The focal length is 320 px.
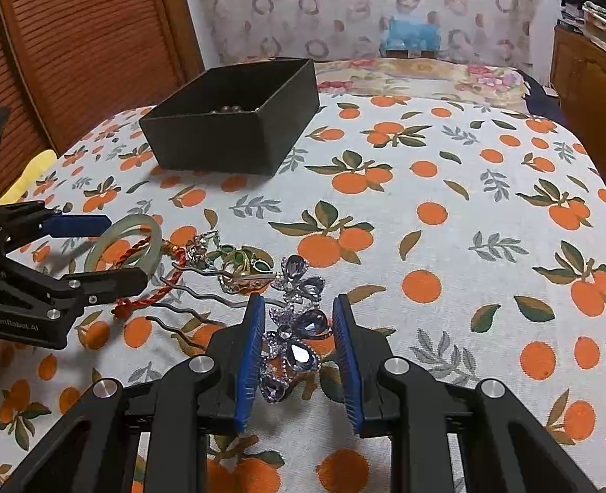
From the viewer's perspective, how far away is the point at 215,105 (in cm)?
33.8

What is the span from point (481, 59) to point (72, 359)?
7.283ft

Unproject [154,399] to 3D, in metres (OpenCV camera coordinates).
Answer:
(-0.038, 0.040, 0.070)

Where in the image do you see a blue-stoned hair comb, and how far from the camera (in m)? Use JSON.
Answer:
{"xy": [295, 332], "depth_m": 0.115}

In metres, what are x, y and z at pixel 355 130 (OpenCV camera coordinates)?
(0.048, -0.105, 0.276)

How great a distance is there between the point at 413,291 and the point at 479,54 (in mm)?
2073

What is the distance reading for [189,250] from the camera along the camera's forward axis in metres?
0.206

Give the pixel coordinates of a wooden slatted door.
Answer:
[41,4]

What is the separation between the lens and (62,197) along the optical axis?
0.980 feet

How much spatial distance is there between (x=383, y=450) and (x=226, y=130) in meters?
0.225

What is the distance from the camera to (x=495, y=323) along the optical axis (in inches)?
5.45

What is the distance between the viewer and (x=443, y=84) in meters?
1.017

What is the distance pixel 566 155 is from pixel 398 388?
284 mm

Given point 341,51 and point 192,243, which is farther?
point 341,51

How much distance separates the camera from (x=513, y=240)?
0.168 metres

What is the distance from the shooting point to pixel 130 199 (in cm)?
26.2

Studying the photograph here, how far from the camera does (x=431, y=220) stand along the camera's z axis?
0.626ft

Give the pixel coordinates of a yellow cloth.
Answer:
(33, 176)

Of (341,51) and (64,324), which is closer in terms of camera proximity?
(64,324)

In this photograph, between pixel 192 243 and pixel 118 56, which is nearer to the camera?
pixel 192 243
